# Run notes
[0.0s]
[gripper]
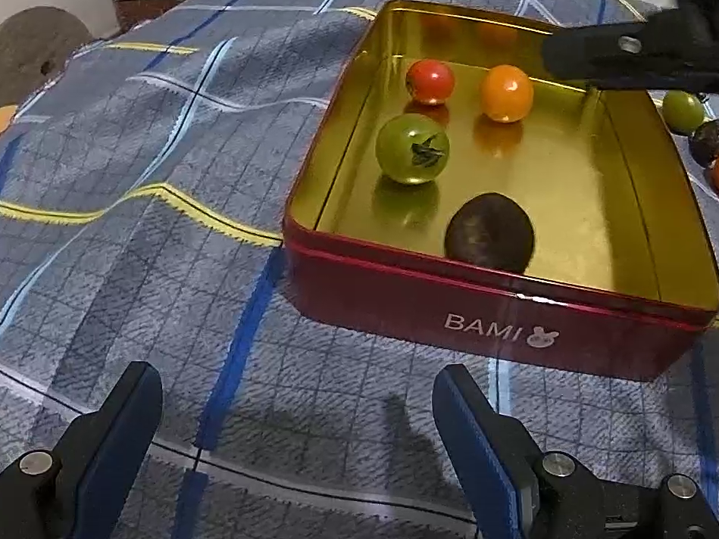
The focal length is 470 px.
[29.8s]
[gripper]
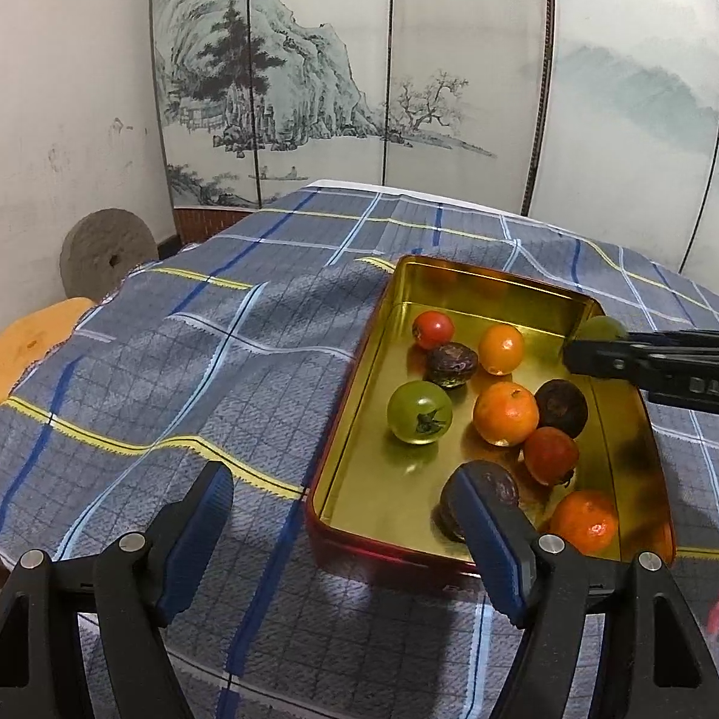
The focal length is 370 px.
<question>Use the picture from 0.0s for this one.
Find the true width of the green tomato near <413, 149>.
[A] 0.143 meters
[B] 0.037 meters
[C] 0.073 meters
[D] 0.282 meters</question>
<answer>[B] 0.037 meters</answer>
